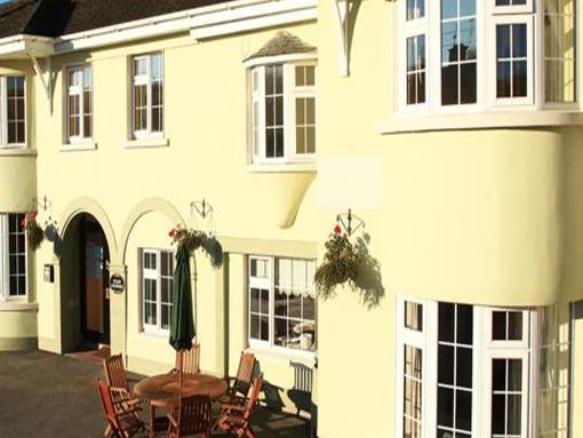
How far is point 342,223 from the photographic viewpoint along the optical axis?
33.2 feet

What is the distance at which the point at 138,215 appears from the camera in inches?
592

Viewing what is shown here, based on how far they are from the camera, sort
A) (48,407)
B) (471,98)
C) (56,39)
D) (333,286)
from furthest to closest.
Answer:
(56,39)
(48,407)
(333,286)
(471,98)

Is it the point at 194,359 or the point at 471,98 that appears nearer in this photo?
the point at 471,98

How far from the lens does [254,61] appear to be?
12.3m

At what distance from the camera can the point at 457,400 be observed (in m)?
8.67

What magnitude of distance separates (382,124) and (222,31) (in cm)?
540

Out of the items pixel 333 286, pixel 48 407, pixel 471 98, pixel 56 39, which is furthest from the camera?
pixel 56 39

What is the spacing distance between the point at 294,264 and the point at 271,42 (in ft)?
12.8

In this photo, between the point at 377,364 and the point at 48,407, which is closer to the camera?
the point at 377,364

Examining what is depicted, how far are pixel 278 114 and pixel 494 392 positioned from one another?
6.08 metres

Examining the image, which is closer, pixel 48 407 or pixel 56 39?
pixel 48 407

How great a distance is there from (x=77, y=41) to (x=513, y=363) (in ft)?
37.5

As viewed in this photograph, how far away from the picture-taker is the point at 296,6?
12.3 m

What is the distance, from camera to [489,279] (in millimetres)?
8331

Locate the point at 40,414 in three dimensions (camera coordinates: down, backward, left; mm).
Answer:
(3462, -12737, 4440)

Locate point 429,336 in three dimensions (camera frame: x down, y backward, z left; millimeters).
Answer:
(1386, -8802, -1616)

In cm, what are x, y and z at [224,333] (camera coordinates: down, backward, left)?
(216, -1380, 127)

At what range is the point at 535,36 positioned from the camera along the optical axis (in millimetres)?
8223

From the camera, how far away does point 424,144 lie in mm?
8625

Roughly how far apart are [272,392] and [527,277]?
20.4ft

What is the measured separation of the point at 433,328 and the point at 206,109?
22.8ft

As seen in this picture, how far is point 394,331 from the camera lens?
9486 millimetres
